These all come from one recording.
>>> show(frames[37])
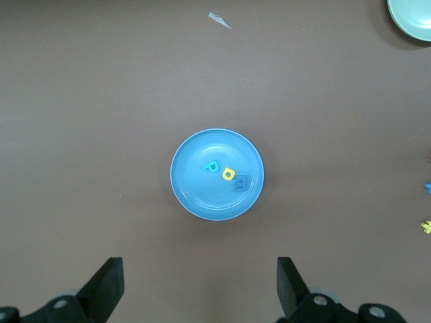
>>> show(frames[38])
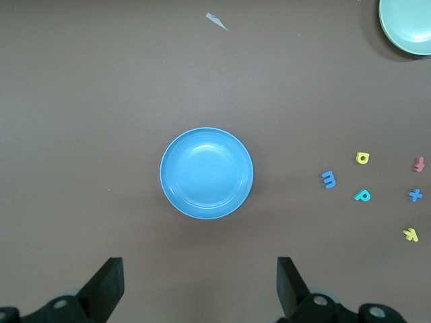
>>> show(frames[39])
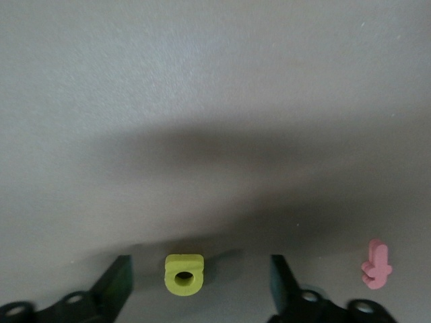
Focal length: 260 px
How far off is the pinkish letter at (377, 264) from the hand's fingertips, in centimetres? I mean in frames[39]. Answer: 12.0 centimeters.
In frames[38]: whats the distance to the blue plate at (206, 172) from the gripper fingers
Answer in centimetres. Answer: 40.8 centimeters.
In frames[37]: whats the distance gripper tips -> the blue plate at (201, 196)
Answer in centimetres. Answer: 41.0 centimeters.
